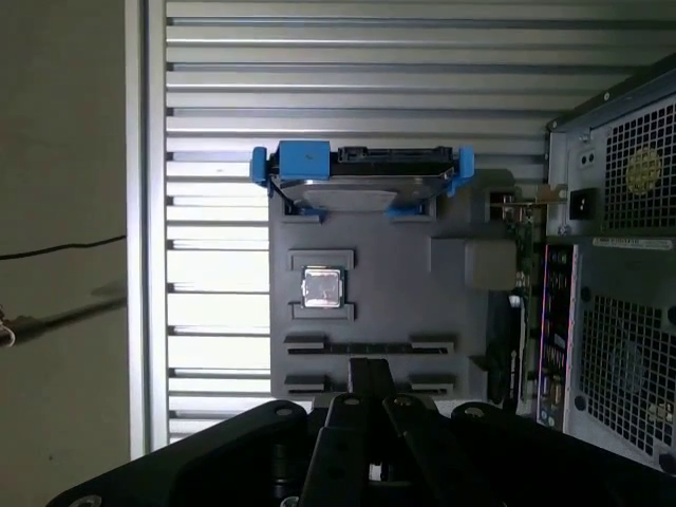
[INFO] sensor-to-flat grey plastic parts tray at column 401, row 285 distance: 37.1 centimetres.
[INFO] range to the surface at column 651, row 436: 23.9 centimetres.
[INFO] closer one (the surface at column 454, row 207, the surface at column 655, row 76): The surface at column 655, row 76.
